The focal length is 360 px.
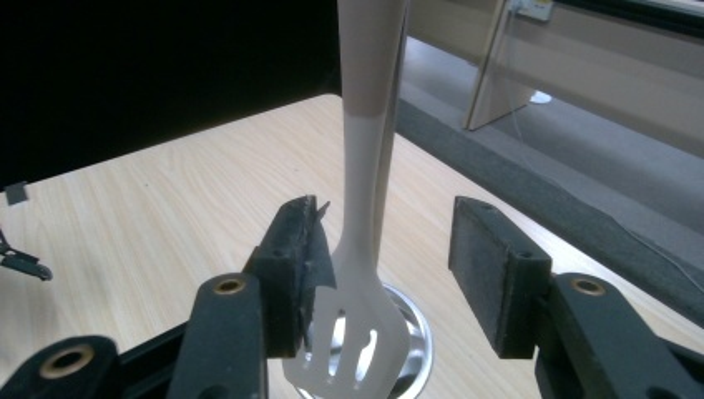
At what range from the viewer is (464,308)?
1.291 feet

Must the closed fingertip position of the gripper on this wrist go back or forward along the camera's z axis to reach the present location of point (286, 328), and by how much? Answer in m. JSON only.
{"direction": "back", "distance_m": 0.037}

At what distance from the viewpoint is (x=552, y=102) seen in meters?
2.251

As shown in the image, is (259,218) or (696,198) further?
(696,198)

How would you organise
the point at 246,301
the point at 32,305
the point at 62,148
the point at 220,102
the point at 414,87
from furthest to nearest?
the point at 414,87
the point at 220,102
the point at 62,148
the point at 32,305
the point at 246,301

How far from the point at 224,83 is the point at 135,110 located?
182 millimetres

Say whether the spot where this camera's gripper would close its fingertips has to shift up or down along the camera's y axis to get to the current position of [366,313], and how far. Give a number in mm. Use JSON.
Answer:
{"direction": "down", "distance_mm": 53}

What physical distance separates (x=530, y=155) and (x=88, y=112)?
180.3 centimetres

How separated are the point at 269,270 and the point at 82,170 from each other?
0.594 meters

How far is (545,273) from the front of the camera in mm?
71

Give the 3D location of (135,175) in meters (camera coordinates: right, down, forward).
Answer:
(-0.315, -0.035, 0.523)

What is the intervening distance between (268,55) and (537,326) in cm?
82.6

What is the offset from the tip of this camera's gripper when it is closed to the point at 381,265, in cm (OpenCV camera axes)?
(2.7, 7.2, 32.0)

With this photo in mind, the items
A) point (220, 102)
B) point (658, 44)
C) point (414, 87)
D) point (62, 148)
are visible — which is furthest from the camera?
point (414, 87)

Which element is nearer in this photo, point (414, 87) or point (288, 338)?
point (288, 338)

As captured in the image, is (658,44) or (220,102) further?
(658,44)

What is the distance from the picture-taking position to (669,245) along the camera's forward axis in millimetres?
1418

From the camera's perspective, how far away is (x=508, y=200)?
1568 mm

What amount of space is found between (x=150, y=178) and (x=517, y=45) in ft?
5.233

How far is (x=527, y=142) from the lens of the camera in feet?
6.238

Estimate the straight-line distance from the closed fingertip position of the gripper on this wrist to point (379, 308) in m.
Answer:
0.089

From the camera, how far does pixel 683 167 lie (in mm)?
1809

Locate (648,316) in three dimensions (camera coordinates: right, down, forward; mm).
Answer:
(328, 130, 396)

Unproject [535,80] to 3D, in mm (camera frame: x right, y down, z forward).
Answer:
(815, -524, 1589)

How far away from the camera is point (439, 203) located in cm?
51.9

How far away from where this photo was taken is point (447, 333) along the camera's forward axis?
371mm

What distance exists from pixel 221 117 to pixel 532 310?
0.823 metres
